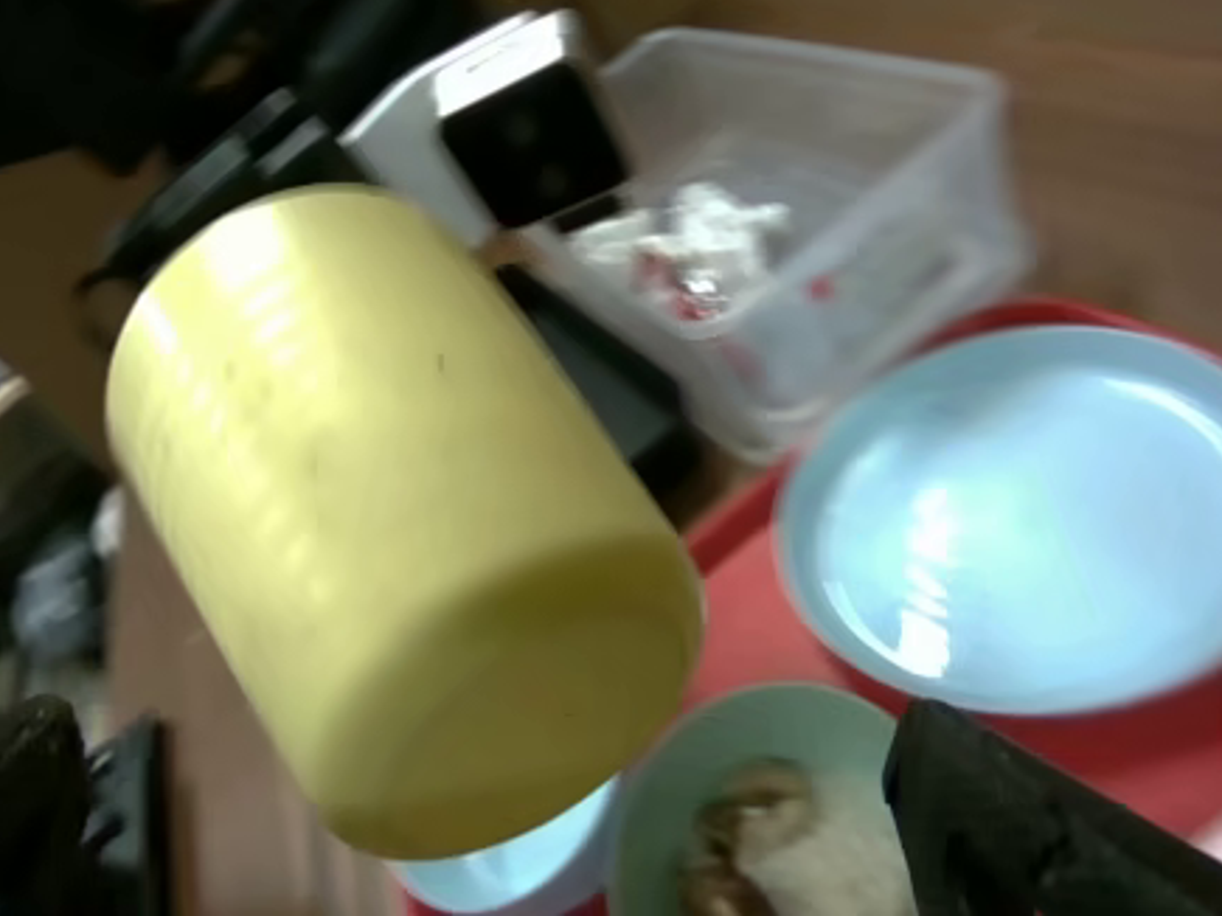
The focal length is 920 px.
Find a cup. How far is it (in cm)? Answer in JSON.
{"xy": [400, 509], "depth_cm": 10.3}
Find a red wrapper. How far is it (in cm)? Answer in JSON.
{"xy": [700, 288], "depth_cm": 52.6}
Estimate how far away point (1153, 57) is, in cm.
50.4
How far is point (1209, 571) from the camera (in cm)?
31.7
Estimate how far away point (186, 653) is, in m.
0.649
